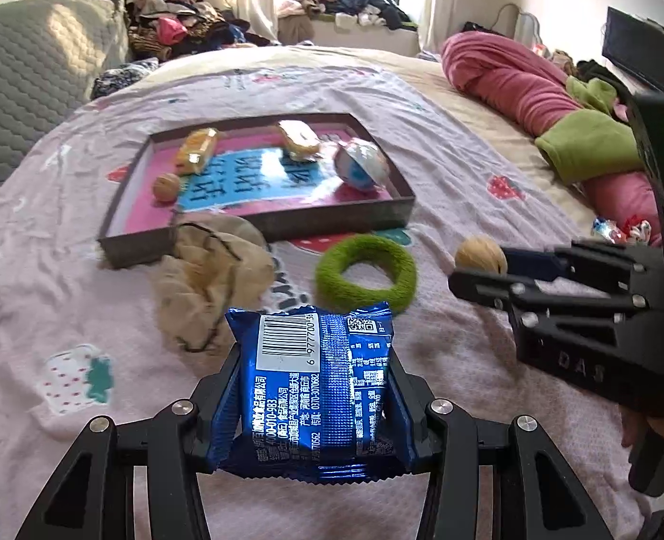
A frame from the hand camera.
Of the two, the surface at (370, 281) and the surface at (509, 392), the one nearest the camera is the surface at (509, 392).
Comparing the surface at (277, 32) and the surface at (316, 345), the more distant object is the surface at (277, 32).
The estimated depth of the surface at (333, 507) from the camera is 0.116 metres.
The distance from the camera to the surface at (145, 307) is 0.197 metres.
